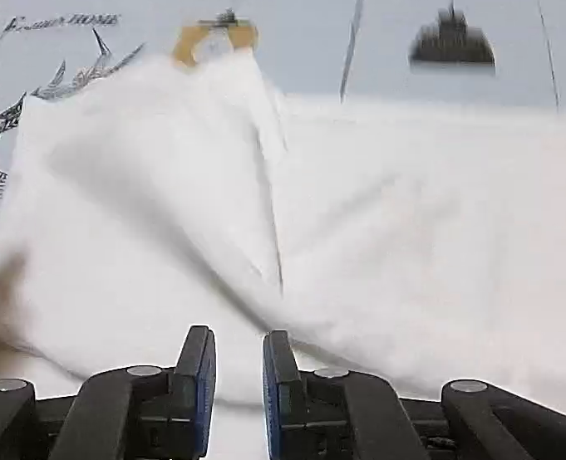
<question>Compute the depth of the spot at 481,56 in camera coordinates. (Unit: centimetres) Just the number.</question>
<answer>39</answer>
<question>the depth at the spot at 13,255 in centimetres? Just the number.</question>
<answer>32</answer>
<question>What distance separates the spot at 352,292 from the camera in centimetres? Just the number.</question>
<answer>29</answer>
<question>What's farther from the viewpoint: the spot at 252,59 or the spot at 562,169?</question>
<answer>spot at 252,59</answer>
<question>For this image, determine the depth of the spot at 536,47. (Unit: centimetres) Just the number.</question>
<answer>39</answer>
